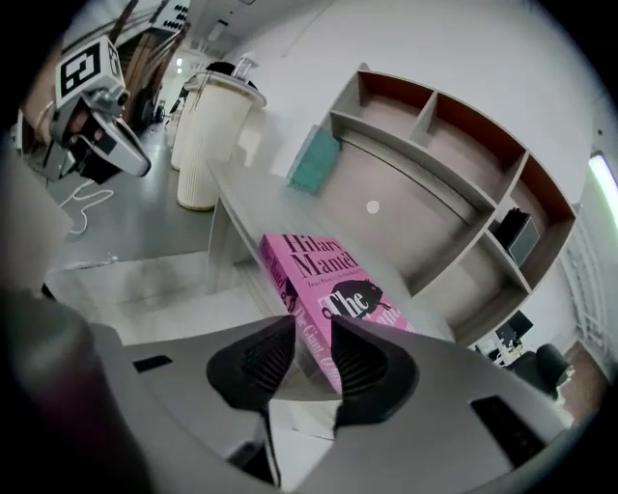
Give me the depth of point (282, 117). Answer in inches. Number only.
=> 29.8
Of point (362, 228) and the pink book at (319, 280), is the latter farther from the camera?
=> No.
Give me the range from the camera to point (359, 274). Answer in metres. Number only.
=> 0.245
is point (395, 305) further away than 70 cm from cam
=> No.
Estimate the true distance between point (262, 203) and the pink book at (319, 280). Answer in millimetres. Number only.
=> 247
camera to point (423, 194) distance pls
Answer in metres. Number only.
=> 0.418
